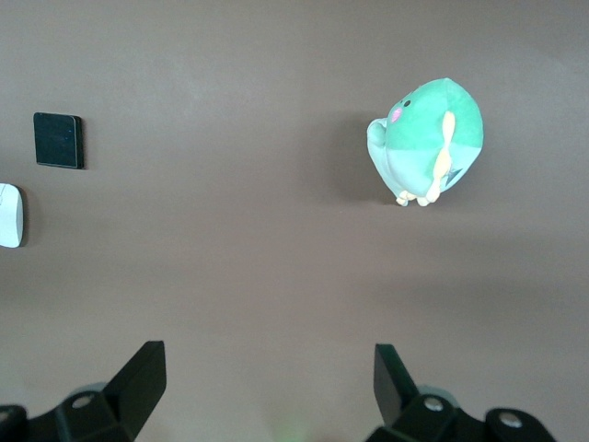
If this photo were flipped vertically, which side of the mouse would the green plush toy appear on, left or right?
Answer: Right.
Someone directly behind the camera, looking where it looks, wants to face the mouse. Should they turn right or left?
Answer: Left.
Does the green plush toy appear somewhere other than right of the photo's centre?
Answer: No.
